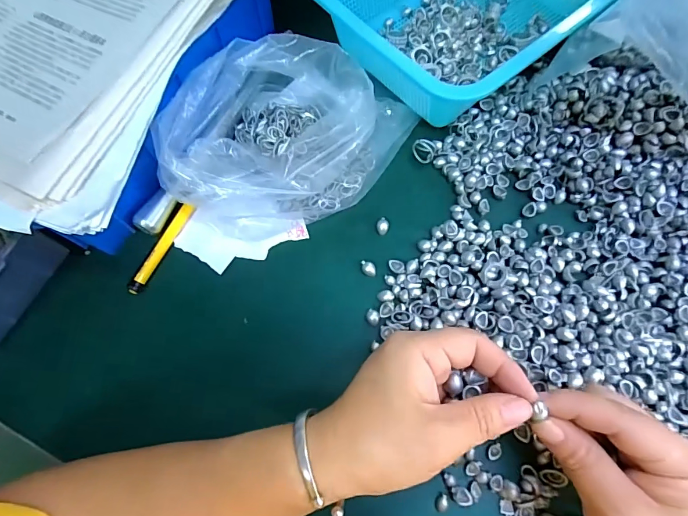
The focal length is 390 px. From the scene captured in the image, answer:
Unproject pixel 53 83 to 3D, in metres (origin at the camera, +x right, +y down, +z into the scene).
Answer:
(-0.176, -0.105, 0.235)

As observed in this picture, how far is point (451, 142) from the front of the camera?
33.7 cm

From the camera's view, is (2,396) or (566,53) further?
(566,53)

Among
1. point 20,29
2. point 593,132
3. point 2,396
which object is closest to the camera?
point 20,29

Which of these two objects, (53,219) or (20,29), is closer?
(53,219)

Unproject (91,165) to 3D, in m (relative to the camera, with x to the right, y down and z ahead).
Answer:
(-0.144, -0.053, 0.223)

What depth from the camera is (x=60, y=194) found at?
0.710ft

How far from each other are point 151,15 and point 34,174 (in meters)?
0.12

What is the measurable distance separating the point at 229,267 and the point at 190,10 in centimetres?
17.7

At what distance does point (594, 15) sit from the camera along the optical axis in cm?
29.0

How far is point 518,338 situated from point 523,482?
0.09 meters

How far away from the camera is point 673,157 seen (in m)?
0.30

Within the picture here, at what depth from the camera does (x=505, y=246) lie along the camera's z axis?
0.30m

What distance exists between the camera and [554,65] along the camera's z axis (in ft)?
1.14

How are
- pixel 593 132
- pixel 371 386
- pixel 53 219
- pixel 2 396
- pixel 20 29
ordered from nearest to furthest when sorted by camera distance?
pixel 371 386 < pixel 53 219 < pixel 20 29 < pixel 2 396 < pixel 593 132

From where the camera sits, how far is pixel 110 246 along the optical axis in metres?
0.31

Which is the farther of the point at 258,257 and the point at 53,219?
the point at 258,257

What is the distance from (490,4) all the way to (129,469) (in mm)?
490

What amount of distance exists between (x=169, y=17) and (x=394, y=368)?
0.25 metres

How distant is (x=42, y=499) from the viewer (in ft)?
0.66

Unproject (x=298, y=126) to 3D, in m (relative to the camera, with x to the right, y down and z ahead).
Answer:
(-0.037, -0.107, 0.316)

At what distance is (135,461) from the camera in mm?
217

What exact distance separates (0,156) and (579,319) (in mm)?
381
